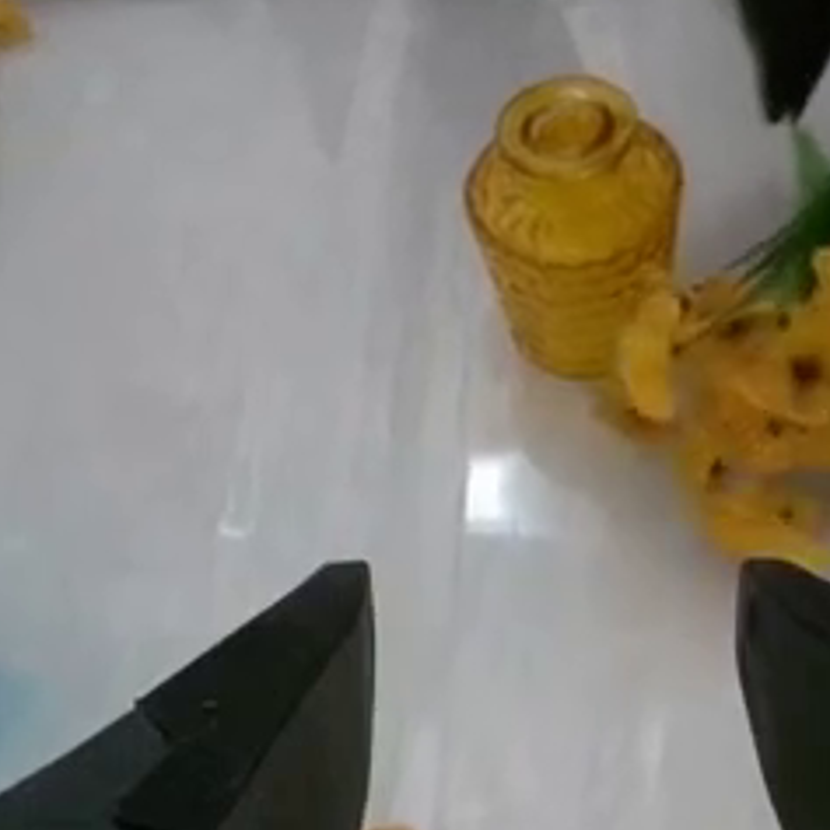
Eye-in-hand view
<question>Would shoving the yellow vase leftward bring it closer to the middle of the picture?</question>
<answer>yes</answer>
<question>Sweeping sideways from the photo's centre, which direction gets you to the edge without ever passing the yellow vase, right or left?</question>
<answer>left</answer>
